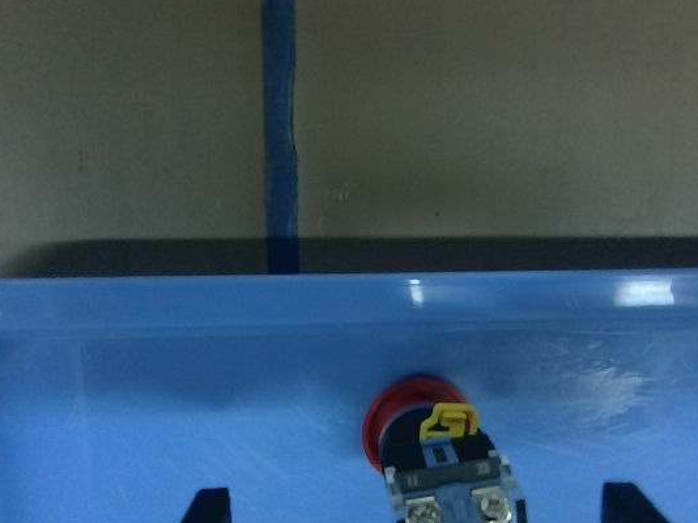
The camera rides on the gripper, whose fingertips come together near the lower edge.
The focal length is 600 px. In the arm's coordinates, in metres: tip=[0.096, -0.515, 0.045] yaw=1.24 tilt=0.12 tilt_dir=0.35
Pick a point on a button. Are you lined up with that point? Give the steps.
Button: pixel (412, 426)
Where the gripper would land: (411, 497)
Error right in the picture ≈ 0.002 m
Error up in the picture ≈ 0.016 m
Picture right, in the arm's axes = (cos(yaw), sin(yaw)) = (cos(1.24), sin(1.24)) = (0.325, 0.946)
Picture up, in the arm's axes = (-sin(yaw), cos(yaw)) = (-0.946, 0.325)
Move = error right × picture right + error up × picture up = 0.002 × (0.325, 0.946) + 0.016 × (-0.946, 0.325) = (-0.014, 0.007) m
New position = tip + move = (0.096, -0.515) + (-0.014, 0.007) = (0.082, -0.508) m
Length of the move = √((-0.014)² + 0.007²) = 0.016 m
Lined up (within 0.02 m)? 0.016 < 0.02, so yes
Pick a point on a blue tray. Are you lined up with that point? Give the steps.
Blue tray: pixel (60, 398)
Where the gripper would land: (411, 497)
Error right in the picture ≈ -0.107 m
Error up in the picture ≈ 0.013 m
Picture right, in the arm's axes = (cos(yaw), sin(yaw)) = (cos(1.24), sin(1.24)) = (0.325, 0.946)
Picture up, in the arm's axes = (-sin(yaw), cos(yaw)) = (-0.946, 0.325)
Move = error right × picture right + error up × picture up = -0.107 × (0.325, 0.946) + 0.013 × (-0.946, 0.325) = (-0.047, -0.097) m
New position = tip + move = (0.096, -0.515) + (-0.047, -0.097) = (0.049, -0.612) m
Length of the move = √((-0.047)² + (-0.097)²) = 0.108 m
Lined up (within 0.02 m)? 0.108 ≥ 0.02, so no
